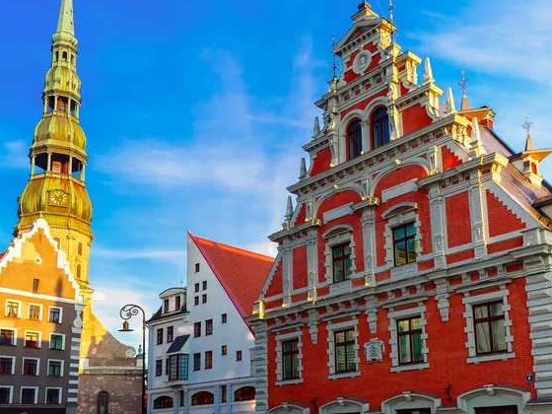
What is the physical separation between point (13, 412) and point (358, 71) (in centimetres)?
3920

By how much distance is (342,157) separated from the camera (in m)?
32.7

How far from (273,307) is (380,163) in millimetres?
9169

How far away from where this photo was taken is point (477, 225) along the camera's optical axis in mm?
25560

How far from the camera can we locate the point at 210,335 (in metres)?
57.4

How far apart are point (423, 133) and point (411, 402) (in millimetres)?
10610

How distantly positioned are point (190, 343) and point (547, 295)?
40.7 meters

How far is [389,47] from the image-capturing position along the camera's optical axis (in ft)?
104

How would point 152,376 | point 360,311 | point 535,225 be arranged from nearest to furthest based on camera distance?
point 535,225 → point 360,311 → point 152,376

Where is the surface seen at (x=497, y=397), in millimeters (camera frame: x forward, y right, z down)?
(23531, 7451, 6423)

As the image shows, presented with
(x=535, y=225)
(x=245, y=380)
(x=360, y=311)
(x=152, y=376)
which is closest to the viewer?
(x=535, y=225)

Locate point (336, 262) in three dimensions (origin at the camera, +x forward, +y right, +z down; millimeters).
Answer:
(31506, 2746, 2523)

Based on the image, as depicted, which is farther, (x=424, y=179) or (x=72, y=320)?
(x=72, y=320)

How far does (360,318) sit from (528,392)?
8228mm

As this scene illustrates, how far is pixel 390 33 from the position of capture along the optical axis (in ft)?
108

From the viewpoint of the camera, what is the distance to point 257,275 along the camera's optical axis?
63.4m

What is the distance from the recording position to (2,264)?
57105mm

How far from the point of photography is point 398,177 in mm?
29355

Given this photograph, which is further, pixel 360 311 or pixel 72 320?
pixel 72 320

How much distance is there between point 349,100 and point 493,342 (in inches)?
544

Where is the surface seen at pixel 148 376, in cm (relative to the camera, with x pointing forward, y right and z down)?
(6519, -1203, 1593)

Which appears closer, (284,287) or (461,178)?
(461,178)

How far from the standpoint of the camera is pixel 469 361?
24.6m
